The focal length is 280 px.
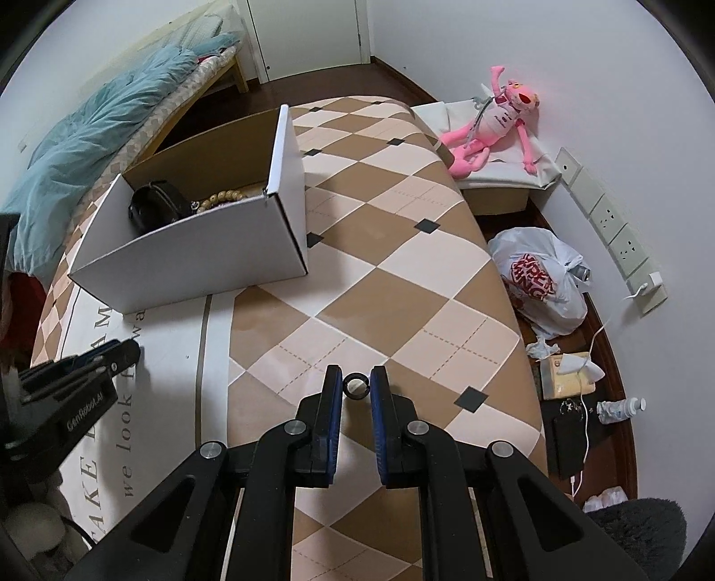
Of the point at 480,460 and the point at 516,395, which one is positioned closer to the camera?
the point at 480,460

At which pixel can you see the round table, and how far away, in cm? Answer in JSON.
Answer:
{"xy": [380, 290], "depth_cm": 16.9}

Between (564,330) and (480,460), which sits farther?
(564,330)

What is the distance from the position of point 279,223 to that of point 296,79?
231.5 centimetres

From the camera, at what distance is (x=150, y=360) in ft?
0.524

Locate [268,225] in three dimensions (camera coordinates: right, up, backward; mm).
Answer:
(-45, 40, -132)

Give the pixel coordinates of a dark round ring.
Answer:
[356,385]

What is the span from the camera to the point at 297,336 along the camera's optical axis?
0.525 feet

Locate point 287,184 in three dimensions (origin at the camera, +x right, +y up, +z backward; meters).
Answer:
(-0.037, 0.065, -0.137)

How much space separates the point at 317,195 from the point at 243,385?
0.513 feet

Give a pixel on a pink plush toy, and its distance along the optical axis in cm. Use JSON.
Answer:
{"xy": [492, 120], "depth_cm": 56.3}

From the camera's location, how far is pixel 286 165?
14.0 cm

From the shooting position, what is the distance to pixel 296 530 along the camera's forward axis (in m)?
0.108

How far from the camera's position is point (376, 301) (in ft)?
0.545

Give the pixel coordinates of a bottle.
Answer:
(621,409)

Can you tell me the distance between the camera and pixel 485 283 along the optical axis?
0.164m

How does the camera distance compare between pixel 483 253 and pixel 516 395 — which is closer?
pixel 516 395

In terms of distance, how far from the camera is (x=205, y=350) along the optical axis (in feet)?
0.527

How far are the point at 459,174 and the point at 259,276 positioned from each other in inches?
20.31

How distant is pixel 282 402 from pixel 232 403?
0.106 ft

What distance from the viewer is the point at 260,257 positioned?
0.155 metres

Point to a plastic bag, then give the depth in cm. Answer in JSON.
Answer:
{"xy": [541, 281], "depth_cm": 45.7}
